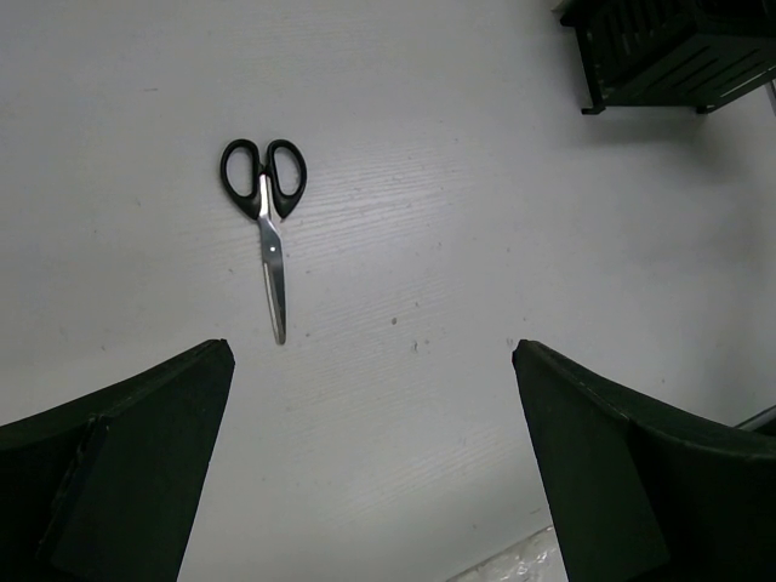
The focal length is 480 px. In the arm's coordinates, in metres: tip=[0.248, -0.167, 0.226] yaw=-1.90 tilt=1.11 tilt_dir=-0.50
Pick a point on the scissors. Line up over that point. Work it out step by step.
Scissors: pixel (264, 182)
Where the gripper would land: (291, 373)
Error right in the image ≈ -0.026 m
Error up in the image ≈ 0.143 m
Image right, in the arm's axes = (cos(yaw), sin(yaw)) = (cos(-1.90), sin(-1.90)) = (-0.323, -0.946)
Image up, in the arm's axes = (-sin(yaw), cos(yaw)) = (0.946, -0.323)
Move = error right × image right + error up × image up = -0.026 × (-0.323, -0.946) + 0.143 × (0.946, -0.323) = (0.144, -0.022) m
Target = tip + move = (0.248, -0.167) + (0.144, -0.022) = (0.392, -0.189) m
Distance to move = √(0.144² + (-0.022)²) = 0.146 m
Lined up to begin with (within 0.02 m)? 0.146 ≥ 0.02, so no
